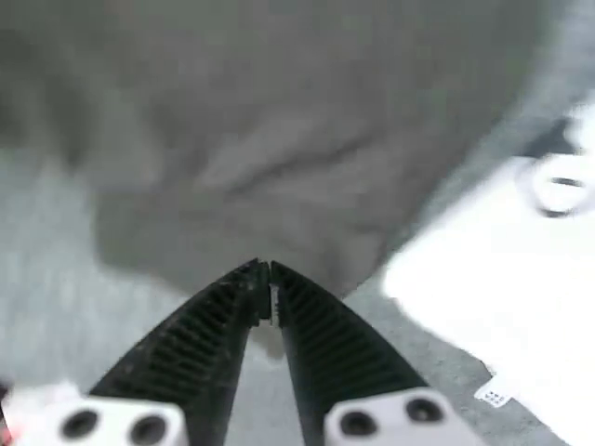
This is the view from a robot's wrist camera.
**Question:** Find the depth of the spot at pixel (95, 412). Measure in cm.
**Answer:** 7.4

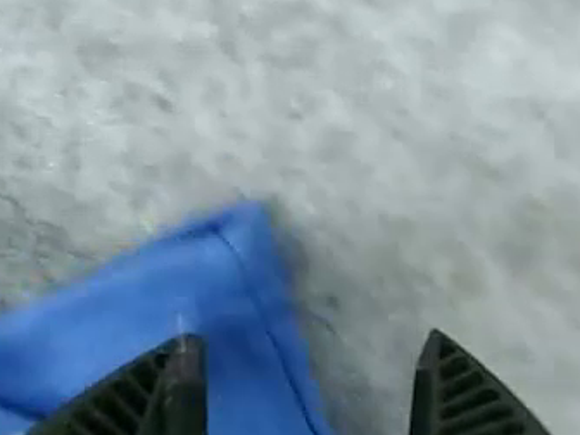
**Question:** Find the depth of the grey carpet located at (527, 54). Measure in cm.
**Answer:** 11.9

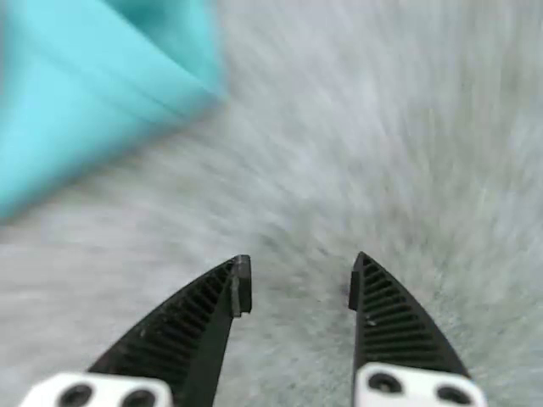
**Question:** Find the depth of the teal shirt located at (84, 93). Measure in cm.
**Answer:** 10.6

